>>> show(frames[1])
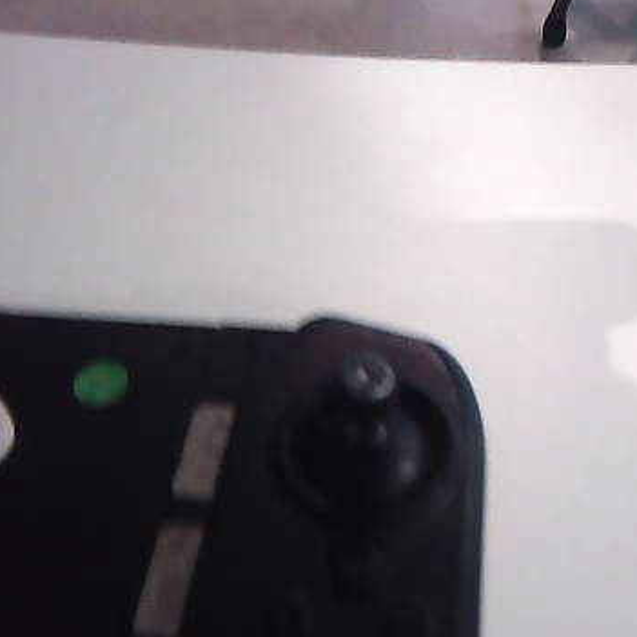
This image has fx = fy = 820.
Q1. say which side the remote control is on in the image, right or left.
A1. left

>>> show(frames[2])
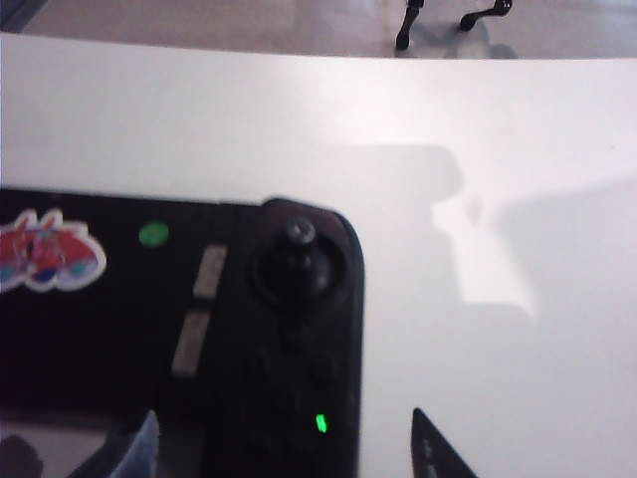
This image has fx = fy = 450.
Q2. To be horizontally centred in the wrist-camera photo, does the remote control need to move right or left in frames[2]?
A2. right

